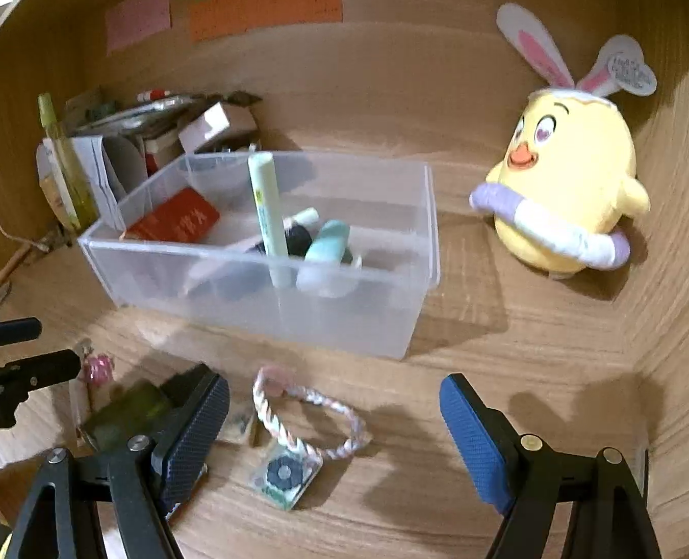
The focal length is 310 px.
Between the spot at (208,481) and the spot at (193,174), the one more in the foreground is the spot at (208,481).
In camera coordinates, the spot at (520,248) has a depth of 24.1 cm.
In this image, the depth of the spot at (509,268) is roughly 27.2 cm.
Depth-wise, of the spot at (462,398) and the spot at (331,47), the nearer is the spot at (462,398).
